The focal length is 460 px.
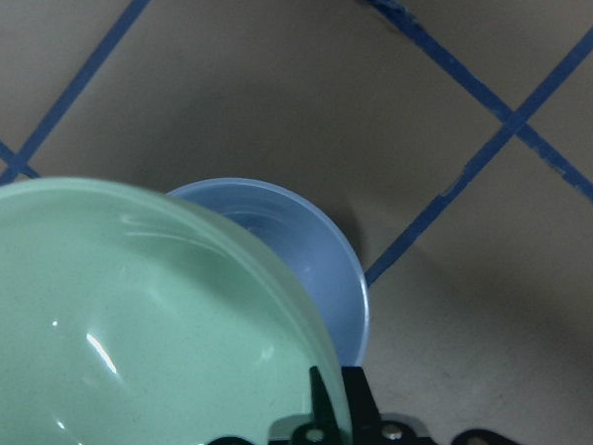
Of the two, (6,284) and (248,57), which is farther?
(248,57)

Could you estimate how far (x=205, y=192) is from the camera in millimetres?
253

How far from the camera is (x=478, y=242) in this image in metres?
0.31

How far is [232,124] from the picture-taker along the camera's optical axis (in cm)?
31.1

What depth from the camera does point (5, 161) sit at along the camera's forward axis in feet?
1.07

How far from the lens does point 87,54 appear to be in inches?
12.34

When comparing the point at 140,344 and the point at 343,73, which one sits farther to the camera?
the point at 343,73

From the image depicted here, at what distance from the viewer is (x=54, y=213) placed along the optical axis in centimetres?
17.4

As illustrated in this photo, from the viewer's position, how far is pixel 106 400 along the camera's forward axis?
0.622ft

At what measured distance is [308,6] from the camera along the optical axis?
0.30 meters

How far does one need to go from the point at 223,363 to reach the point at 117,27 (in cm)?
24.2

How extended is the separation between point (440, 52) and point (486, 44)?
0.094 ft

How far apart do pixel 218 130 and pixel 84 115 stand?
0.305ft

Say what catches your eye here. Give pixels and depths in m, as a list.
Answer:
- green bowl [131,329]: 0.188 m
- blue bowl [324,279]: 0.287 m

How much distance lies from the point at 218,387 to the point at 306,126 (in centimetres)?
18.3

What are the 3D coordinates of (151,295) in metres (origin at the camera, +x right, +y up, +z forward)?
(-0.058, -0.029, 0.186)

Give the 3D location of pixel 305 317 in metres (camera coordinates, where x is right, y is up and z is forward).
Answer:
(0.003, -0.034, 0.162)

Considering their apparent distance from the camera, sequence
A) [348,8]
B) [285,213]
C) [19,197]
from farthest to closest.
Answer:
1. [348,8]
2. [285,213]
3. [19,197]
